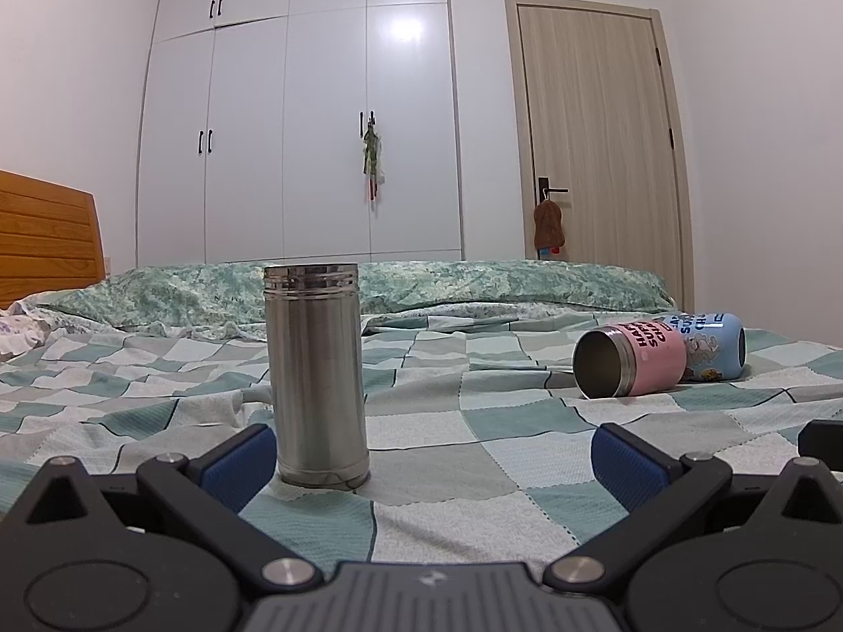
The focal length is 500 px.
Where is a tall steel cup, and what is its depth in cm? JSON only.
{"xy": [310, 301], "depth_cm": 29.5}
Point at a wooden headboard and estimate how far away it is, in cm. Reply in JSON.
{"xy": [23, 235], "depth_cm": 133.4}
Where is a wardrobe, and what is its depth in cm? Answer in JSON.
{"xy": [277, 53], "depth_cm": 229.9}
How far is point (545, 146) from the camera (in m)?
2.372
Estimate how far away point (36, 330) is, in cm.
93.9
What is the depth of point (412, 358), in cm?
78.6
